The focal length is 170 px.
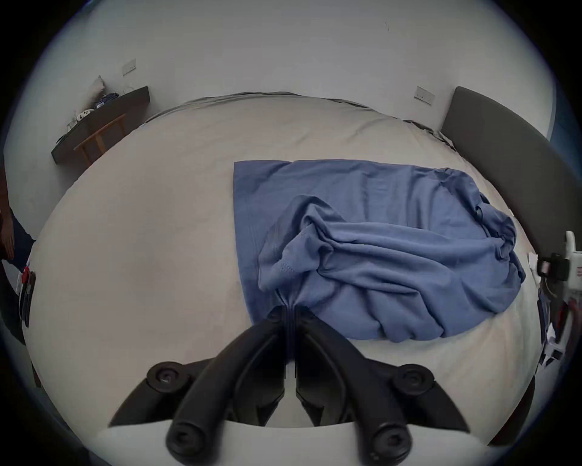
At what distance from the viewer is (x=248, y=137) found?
0.344 m

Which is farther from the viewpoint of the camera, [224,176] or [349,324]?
[224,176]

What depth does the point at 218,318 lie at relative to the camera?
12.4 centimetres

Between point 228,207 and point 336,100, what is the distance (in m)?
1.138

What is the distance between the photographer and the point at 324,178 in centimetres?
24.9

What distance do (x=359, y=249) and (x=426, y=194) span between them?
237mm

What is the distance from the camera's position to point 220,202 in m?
0.207

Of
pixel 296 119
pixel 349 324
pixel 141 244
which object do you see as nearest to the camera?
pixel 349 324

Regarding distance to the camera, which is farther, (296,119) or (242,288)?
(296,119)

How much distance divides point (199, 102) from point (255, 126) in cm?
71.1

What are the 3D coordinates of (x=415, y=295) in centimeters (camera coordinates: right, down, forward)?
(10.0, 5.0, 11.1)

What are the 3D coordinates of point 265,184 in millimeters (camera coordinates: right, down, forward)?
(-36, -68, 229)

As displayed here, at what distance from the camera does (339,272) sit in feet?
0.435

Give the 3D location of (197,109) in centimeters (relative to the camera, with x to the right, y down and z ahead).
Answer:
(-44.2, -58.6, 59.8)

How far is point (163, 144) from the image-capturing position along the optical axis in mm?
340

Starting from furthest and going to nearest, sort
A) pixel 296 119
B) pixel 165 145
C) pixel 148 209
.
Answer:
pixel 296 119 > pixel 165 145 > pixel 148 209

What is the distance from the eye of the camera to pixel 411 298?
0.111 m

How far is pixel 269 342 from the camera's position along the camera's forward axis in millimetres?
72

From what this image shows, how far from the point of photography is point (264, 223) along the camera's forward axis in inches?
7.36

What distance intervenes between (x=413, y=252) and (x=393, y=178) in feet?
0.644

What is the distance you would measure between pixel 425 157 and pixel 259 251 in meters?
0.584

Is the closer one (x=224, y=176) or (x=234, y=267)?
(x=234, y=267)

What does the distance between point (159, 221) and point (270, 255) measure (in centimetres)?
16.1
